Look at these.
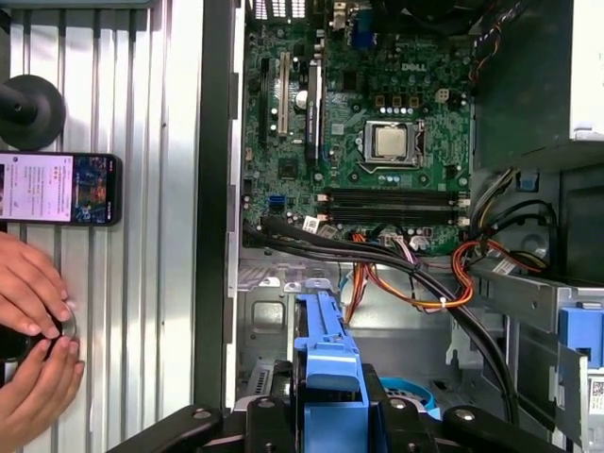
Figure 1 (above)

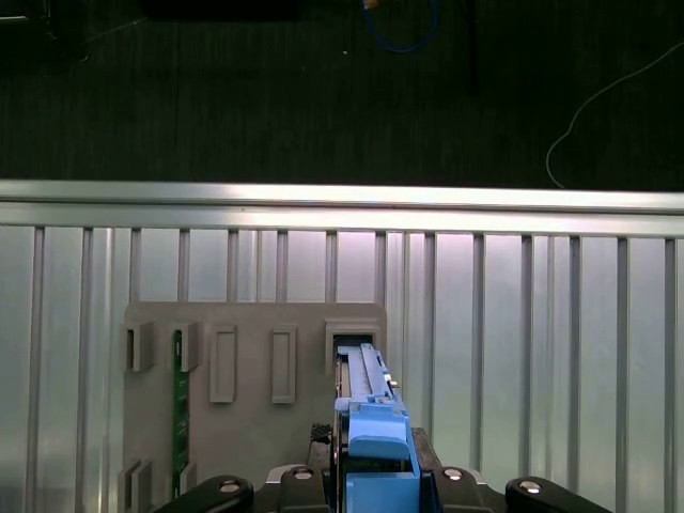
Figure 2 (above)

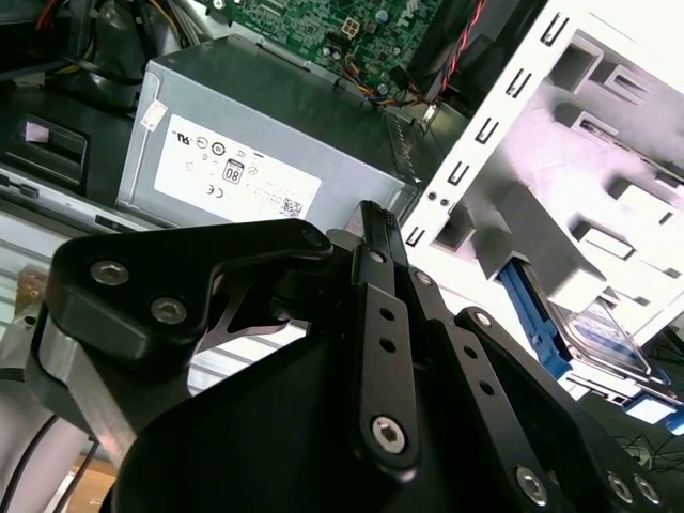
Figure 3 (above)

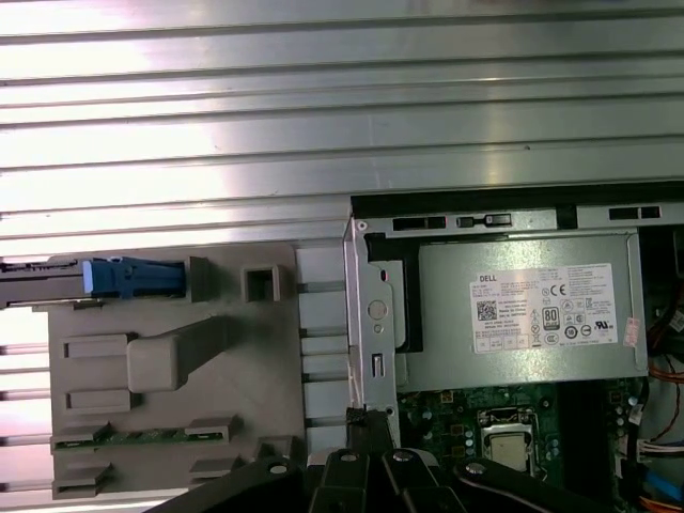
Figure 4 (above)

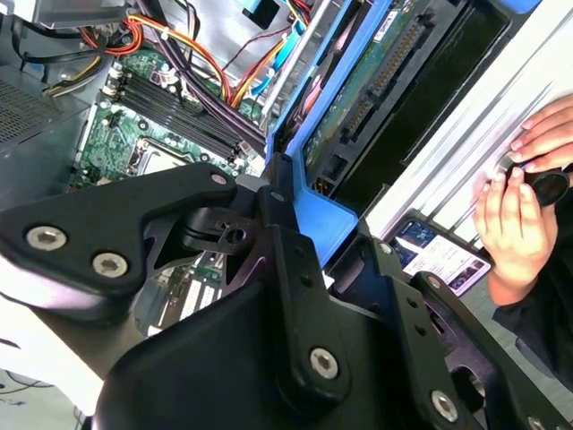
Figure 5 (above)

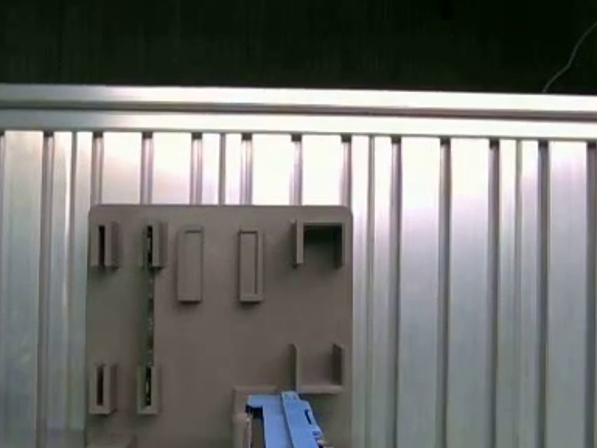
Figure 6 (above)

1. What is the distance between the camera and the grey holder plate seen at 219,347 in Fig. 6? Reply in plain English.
46.5 cm from the camera.
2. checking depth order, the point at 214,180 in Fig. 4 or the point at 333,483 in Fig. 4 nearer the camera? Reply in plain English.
It's the point at 333,483 in Fig. 4.
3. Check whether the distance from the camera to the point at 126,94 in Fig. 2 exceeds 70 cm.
Yes.
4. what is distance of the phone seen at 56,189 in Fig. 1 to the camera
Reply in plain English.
The depth is 40.5 cm.
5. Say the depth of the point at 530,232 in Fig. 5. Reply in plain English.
The depth is 40.3 cm.
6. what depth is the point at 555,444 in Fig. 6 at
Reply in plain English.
That's 49.2 cm.
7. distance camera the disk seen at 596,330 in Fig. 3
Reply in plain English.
I'd say 32.1 cm.
